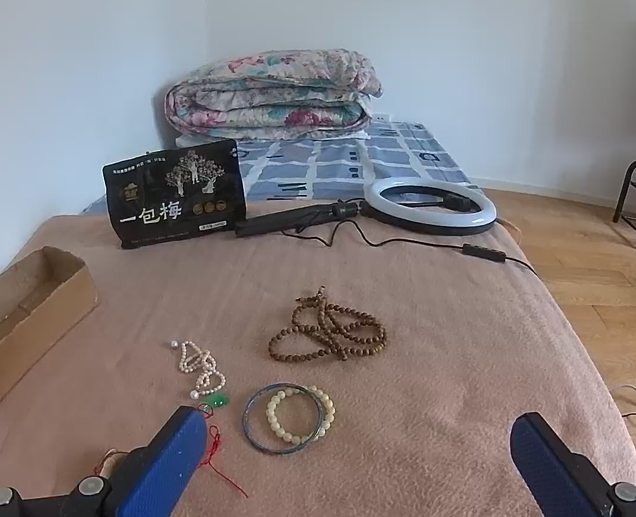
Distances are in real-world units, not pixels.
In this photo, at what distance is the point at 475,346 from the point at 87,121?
3.452 ft

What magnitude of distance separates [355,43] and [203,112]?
2.540ft

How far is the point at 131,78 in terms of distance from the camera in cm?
99.2

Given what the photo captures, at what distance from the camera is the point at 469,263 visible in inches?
19.75

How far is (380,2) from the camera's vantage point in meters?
1.35

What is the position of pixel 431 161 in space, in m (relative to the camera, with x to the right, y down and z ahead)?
(0.331, -0.295, 1.036)

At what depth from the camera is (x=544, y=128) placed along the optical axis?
59.91 inches

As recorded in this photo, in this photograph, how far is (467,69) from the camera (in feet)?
4.78

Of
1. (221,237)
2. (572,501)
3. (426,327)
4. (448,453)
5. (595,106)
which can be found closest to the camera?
(572,501)

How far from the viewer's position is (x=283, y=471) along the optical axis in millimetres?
251

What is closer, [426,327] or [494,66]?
[426,327]

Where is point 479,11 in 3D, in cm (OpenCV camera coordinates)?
(69.4, -117.7, 129.6)

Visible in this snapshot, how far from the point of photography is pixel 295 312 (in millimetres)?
408

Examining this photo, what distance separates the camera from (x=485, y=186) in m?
1.73

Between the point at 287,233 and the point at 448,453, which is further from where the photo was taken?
the point at 287,233

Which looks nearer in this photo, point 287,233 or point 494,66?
point 287,233

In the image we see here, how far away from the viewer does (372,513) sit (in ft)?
0.71

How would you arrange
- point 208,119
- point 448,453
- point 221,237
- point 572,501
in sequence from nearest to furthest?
point 572,501
point 448,453
point 221,237
point 208,119

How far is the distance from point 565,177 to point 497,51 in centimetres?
77.5

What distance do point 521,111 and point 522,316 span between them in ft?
5.12

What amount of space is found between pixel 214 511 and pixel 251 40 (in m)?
1.76

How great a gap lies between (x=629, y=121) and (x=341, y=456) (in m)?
2.21

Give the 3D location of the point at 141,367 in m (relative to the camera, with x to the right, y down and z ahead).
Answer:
(-0.193, 0.110, 0.350)
